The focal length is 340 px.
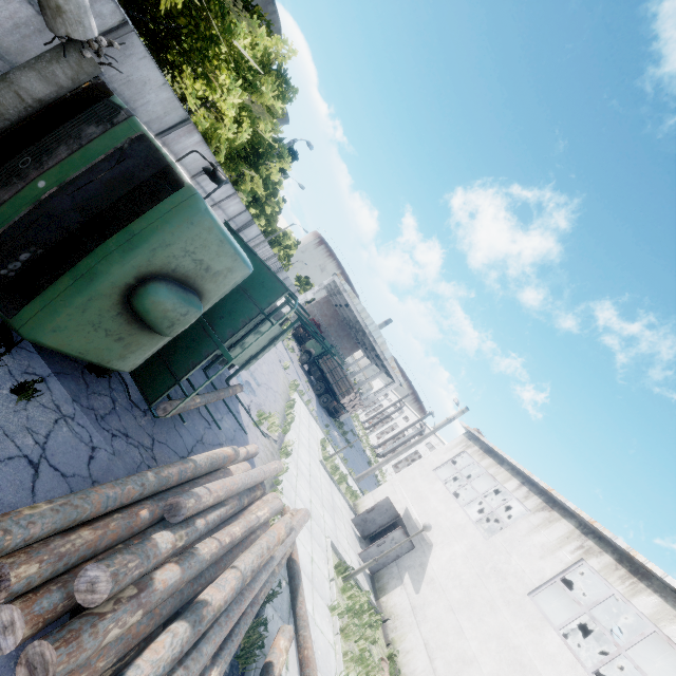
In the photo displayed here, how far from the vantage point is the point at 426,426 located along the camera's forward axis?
2445 inches

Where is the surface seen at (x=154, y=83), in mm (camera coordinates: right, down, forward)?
(-3660, -5073, 6750)

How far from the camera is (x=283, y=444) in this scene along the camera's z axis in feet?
44.5

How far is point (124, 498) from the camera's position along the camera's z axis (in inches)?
151

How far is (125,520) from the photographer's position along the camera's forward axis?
3.81 metres

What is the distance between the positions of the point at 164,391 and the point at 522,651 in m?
11.8

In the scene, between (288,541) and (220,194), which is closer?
(288,541)

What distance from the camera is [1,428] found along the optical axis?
12.9 ft

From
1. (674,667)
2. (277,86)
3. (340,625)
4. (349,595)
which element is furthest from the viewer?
(674,667)

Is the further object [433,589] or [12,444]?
[433,589]

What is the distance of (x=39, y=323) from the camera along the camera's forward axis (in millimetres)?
4148

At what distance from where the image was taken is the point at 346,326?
5603cm

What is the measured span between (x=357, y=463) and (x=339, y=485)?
1441 centimetres

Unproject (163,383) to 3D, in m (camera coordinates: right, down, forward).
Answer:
(-3.19, 0.84, 6.18)

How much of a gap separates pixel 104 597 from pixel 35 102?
18.5 ft

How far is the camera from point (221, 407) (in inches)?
399

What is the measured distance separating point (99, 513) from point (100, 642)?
1.14 metres

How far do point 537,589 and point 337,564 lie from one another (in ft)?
20.6

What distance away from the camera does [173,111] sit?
771cm

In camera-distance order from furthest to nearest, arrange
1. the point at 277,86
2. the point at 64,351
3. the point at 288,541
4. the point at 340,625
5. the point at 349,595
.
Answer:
the point at 277,86, the point at 349,595, the point at 340,625, the point at 288,541, the point at 64,351

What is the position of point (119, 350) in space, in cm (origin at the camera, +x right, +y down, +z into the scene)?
(-327, 18, 507)

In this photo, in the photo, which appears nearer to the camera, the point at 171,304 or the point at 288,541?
the point at 171,304

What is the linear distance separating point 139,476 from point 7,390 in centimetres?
201
